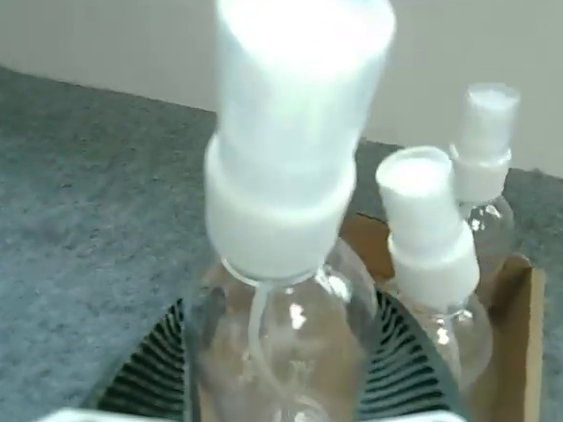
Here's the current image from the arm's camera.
Question: How far away does the surface at column 448, row 64 sit from the point where this was shot in mm? Digits only.
Answer: 317

Question: I need to know which of the surface at column 78, row 352 and the surface at column 514, row 343 is farther from the camera.
Answer: surface at column 78, row 352

Question: distance from camera to the surface at column 72, row 399 in mm? Digits only.
Answer: 218

Question: Camera distance of the surface at column 46, row 353 in mm? Digits only.
Answer: 239

Question: Give the depth of the surface at column 78, row 54 relative to the camera. (Unit: mm) Digits only.
Answer: 497

Question: Quick one: depth of the surface at column 61, row 57 in mm? Digits only.
Answer: 512

Question: how far is the surface at column 61, row 57 from the surface at column 514, row 343 in real life
(Unit: mm) Digits only.
Answer: 534

